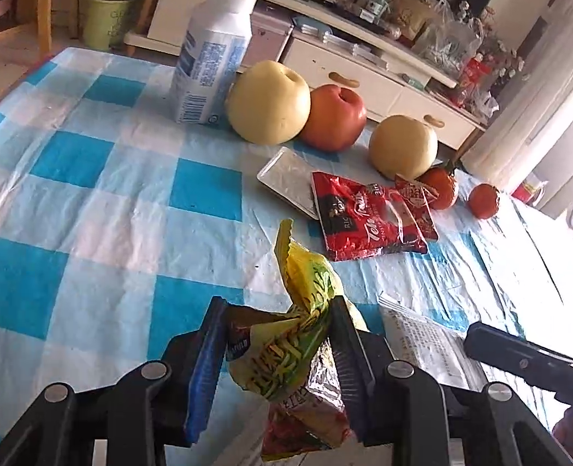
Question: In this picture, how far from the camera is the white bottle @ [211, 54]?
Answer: 24.4 cm

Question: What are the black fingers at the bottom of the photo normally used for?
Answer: gripping objects

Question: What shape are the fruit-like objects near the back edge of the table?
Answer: round

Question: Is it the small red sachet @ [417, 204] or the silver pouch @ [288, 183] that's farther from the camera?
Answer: the small red sachet

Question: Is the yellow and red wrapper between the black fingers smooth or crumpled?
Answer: crumpled

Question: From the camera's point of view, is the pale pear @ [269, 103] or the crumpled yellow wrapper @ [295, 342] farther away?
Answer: the pale pear

